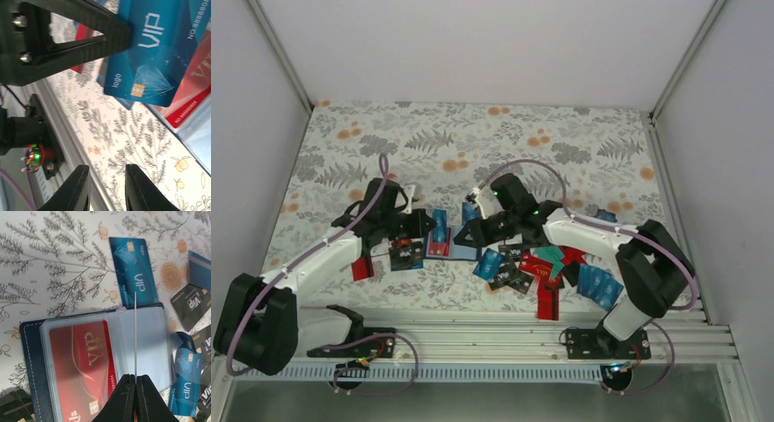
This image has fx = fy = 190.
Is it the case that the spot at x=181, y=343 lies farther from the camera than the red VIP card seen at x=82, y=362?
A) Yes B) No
A
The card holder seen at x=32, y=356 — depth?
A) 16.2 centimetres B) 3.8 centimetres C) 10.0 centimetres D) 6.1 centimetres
A
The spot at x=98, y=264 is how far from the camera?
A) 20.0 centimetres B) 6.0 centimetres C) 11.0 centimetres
A
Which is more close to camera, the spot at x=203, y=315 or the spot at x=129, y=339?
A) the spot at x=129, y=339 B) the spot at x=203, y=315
A
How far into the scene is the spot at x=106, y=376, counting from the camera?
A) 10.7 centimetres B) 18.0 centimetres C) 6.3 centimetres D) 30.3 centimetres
B
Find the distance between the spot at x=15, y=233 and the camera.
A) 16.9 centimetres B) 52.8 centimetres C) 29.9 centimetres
A
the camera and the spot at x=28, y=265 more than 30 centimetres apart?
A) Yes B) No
B
